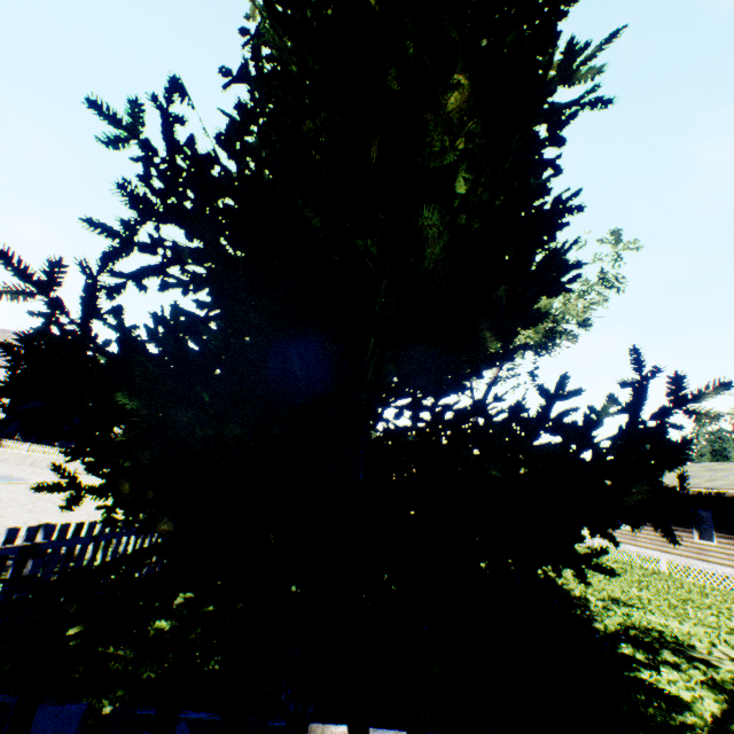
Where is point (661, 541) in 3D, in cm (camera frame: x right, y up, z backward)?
(1636, -972, -2041)

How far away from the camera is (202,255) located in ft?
5.90

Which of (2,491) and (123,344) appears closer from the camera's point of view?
(123,344)

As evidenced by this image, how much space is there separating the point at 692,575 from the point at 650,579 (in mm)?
4235

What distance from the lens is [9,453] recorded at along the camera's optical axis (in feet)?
73.7

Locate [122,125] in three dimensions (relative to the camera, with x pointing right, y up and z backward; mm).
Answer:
(-1501, 1480, -2250)

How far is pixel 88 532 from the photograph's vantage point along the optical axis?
5.31 meters

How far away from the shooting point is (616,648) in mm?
6773

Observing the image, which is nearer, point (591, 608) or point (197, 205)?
point (197, 205)

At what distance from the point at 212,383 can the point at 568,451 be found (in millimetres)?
2579

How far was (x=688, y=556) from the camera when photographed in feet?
61.8

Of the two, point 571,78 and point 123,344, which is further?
point 571,78

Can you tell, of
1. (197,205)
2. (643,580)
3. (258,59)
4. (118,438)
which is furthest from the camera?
(643,580)

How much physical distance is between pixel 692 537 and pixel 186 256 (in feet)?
85.0

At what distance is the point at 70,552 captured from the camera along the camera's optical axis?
16.5 ft

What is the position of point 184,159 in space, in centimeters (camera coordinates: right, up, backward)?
(-82, 93, -165)

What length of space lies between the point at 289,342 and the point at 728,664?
1077 centimetres

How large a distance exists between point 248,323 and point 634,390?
91.0 inches

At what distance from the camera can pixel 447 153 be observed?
2555 mm

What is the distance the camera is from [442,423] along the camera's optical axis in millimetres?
4691

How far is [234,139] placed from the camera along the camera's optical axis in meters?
2.37

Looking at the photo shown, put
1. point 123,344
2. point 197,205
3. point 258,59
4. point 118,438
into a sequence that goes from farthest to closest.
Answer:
point 258,59 → point 118,438 → point 123,344 → point 197,205

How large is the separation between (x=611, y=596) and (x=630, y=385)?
12.8 m
